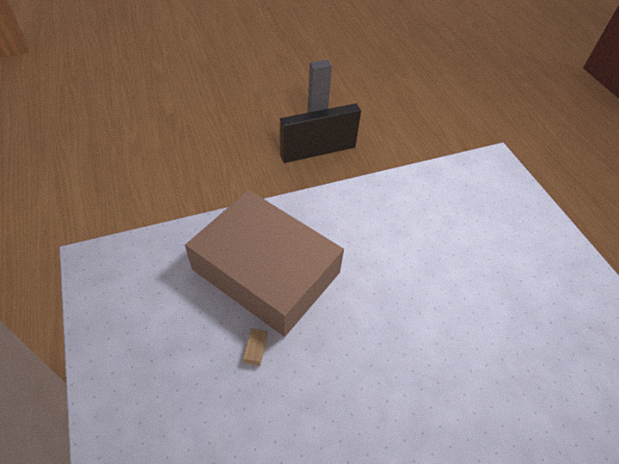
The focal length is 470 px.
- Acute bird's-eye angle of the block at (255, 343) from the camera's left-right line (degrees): 80°
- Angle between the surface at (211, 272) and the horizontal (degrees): 90°
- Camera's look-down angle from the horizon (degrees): 53°
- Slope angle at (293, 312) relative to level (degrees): 89°
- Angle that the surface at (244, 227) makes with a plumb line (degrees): 90°
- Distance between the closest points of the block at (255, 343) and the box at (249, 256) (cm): 1.5 centimeters
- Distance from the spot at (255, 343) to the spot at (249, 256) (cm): 15.1 centimeters
